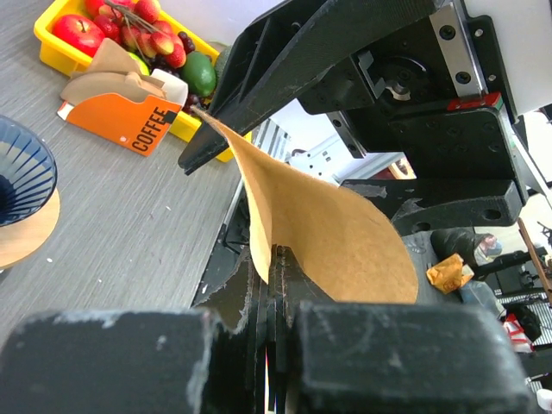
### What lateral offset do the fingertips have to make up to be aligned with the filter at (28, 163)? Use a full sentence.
Seen from the wrist camera, the filter at (28, 163) is offset from the fingertips by 0.196 m left.

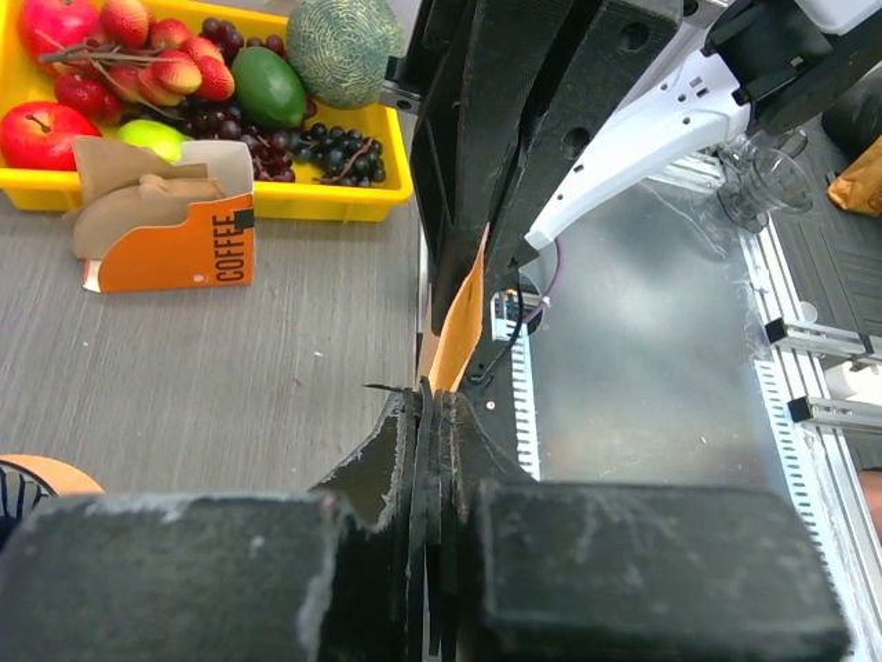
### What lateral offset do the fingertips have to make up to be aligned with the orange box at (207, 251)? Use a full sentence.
Seen from the wrist camera, the orange box at (207, 251) is offset from the fingertips by 0.194 m left.

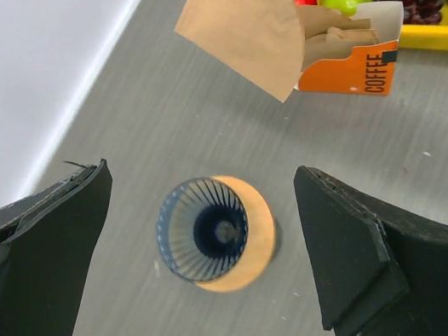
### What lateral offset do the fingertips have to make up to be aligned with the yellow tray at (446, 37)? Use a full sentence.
Seen from the wrist camera, the yellow tray at (446, 37) is offset from the fingertips by 0.302 m right.

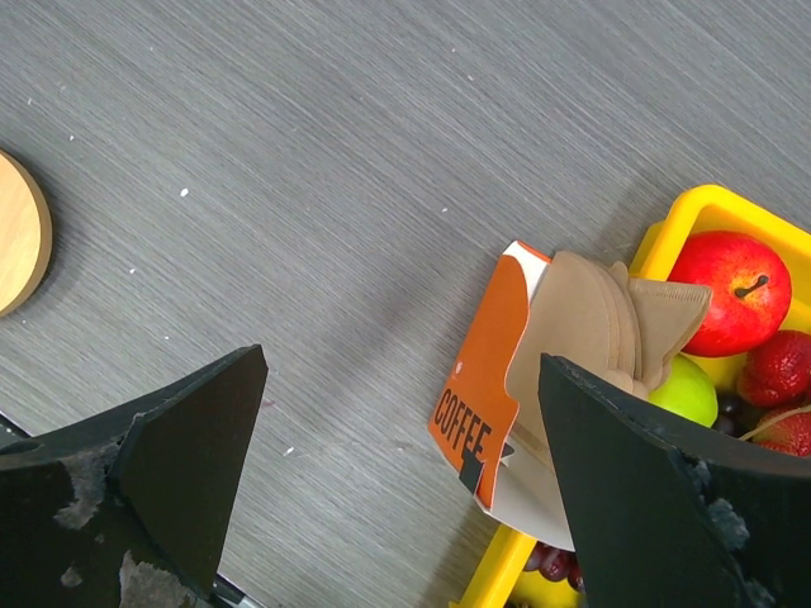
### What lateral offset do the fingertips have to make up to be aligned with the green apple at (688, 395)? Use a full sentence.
Seen from the wrist camera, the green apple at (688, 395) is offset from the fingertips by 0.161 m right.

